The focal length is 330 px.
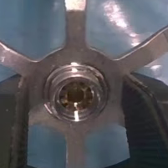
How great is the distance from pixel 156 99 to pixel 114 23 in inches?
3.60

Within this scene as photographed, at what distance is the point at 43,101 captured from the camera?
96 mm

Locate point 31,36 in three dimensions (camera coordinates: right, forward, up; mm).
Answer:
(-27, 165, 24)

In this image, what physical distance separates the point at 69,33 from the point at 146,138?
0.114ft

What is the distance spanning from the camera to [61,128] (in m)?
0.099

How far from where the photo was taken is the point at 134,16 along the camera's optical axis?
16.4 centimetres

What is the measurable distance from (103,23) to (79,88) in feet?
0.248

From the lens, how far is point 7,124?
0.070 m

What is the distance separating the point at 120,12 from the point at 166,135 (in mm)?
105

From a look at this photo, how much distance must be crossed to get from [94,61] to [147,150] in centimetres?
2.9

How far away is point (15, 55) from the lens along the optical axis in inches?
3.70

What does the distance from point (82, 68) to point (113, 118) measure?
18 mm

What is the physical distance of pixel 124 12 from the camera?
0.540 feet

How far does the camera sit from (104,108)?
0.098 meters

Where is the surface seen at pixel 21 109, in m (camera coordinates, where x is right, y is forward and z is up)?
(-0.014, 0.075, -0.006)

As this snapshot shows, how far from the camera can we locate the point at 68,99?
96mm

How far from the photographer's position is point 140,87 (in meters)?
0.086

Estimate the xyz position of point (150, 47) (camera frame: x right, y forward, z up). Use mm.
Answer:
(19, 98, 10)
